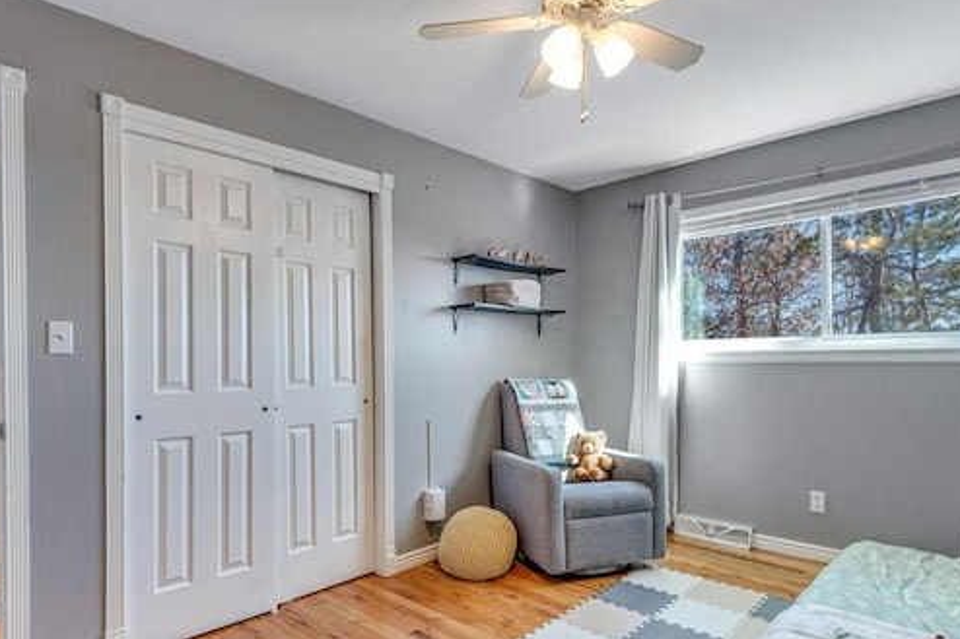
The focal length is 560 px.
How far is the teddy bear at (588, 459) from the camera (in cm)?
331.2
